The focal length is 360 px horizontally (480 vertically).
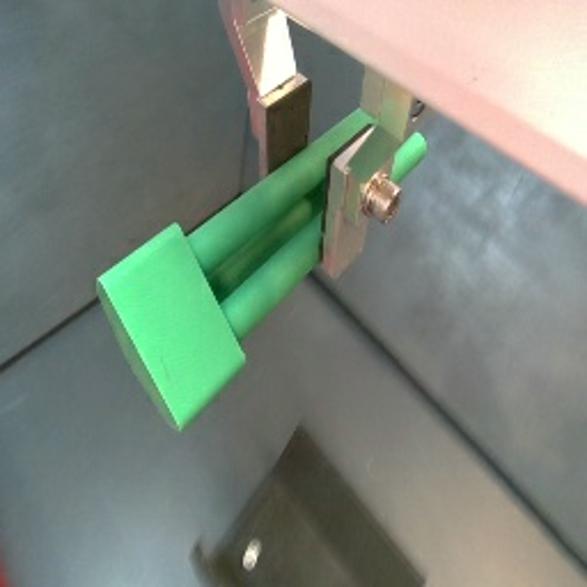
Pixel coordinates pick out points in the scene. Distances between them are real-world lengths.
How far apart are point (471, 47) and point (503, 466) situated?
0.338 meters

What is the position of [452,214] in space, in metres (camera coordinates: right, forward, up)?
(0.160, 0.343, 0.059)

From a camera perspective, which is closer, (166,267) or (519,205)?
(166,267)

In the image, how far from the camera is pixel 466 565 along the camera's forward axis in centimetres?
28.7

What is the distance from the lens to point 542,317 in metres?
0.312

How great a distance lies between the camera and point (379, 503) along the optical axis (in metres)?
0.300

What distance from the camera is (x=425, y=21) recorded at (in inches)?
2.63

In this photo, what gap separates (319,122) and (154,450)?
0.300 metres

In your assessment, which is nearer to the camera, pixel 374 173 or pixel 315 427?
pixel 374 173

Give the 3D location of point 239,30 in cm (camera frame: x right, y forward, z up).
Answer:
(-1.6, 12.2, 6.8)

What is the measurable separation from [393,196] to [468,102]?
0.183 ft

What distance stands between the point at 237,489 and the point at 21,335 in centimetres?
21.2

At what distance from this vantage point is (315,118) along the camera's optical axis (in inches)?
15.78

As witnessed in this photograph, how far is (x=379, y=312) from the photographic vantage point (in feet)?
1.203

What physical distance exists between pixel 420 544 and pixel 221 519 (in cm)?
16.2

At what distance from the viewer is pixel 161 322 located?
106 millimetres

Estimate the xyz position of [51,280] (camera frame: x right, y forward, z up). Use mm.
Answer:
(-212, 321, 10)

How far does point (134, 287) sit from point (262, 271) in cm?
4.9

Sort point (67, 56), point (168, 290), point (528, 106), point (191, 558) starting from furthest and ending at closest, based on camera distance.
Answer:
point (67, 56) > point (191, 558) > point (168, 290) > point (528, 106)

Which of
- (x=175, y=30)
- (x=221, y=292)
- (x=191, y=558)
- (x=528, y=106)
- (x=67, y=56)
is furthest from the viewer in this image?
(x=175, y=30)

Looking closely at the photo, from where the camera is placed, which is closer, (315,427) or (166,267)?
(166,267)

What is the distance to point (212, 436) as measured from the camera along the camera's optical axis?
12.07 inches

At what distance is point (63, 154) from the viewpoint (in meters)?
0.319
